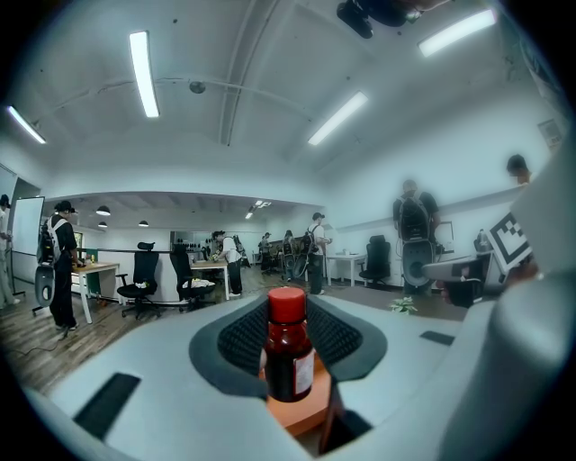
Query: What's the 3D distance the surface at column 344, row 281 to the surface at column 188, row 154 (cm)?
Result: 487 cm
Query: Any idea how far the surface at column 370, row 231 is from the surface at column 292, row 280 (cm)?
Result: 263 cm
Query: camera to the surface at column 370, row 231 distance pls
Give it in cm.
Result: 282 cm
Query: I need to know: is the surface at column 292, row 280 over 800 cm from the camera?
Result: no
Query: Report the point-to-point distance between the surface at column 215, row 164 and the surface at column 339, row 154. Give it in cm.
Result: 284 cm
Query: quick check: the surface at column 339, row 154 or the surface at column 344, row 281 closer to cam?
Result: the surface at column 339, row 154
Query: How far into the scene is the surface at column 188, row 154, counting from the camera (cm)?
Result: 228 cm
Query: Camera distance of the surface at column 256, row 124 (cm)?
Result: 232 cm
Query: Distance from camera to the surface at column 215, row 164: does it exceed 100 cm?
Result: yes
